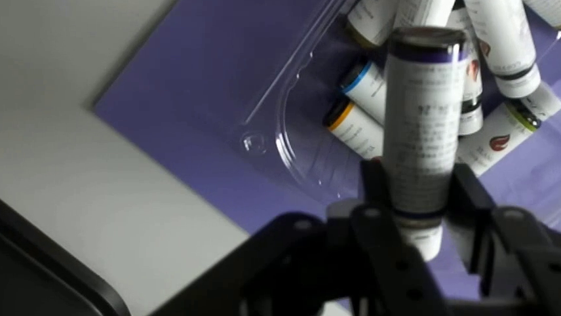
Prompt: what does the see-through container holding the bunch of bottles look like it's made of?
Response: it looks like it's made of clear plastic.

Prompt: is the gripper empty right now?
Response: no, it's holding a white bottle with a dark cap.

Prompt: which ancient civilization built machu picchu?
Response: the inca

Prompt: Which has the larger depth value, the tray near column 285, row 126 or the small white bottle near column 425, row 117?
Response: The tray.

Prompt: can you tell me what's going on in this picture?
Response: a black gripper is holding up a white labelled bottle above a clear plastic container with more white bottles in it, on a purple and light grey surface.

